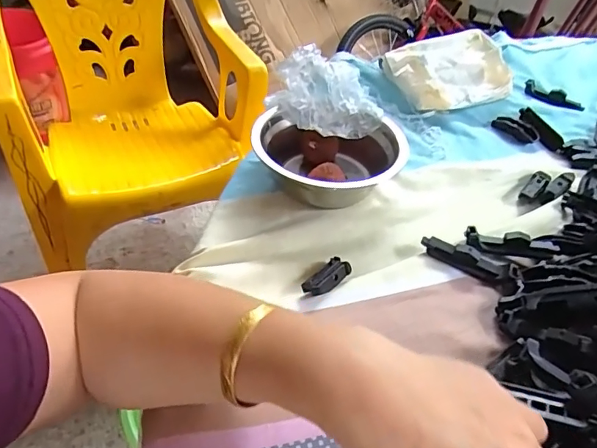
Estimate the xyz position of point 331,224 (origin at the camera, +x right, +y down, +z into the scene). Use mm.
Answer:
(29, 1, 409)

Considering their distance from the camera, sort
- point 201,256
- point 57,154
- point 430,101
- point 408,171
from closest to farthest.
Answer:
point 201,256, point 408,171, point 430,101, point 57,154

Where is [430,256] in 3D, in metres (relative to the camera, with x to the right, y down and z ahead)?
(0.107, 0.026, 0.386)

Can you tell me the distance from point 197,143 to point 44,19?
51.5 centimetres

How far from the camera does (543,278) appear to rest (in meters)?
0.35

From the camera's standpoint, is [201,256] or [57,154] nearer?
[201,256]

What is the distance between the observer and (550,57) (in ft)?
2.37

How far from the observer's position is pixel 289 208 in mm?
420

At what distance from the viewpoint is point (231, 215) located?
0.41 m

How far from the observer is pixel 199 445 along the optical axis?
0.27 metres

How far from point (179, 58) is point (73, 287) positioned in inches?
81.01

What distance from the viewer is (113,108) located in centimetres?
133.3

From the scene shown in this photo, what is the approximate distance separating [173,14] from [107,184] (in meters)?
1.05

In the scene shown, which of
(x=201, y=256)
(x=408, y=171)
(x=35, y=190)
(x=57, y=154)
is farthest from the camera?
(x=57, y=154)

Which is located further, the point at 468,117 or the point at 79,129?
the point at 79,129

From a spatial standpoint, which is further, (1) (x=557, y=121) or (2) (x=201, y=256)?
(1) (x=557, y=121)

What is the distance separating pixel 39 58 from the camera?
63.86 inches

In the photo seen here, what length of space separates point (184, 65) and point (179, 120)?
99.1 cm

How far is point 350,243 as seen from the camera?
0.39m

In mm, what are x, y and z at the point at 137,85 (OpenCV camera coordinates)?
(-456, -392, 1345)

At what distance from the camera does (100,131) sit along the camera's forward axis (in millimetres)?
1264

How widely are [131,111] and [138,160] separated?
0.20 meters

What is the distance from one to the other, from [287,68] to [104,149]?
948 mm
